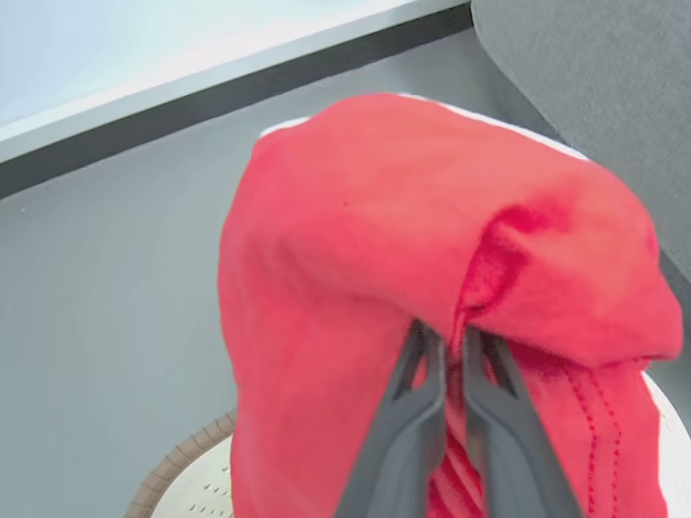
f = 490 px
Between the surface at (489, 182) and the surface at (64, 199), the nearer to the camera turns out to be the surface at (489, 182).
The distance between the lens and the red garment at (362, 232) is 0.096m.
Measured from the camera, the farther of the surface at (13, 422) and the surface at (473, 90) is the surface at (473, 90).
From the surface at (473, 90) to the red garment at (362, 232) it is 0.554m.
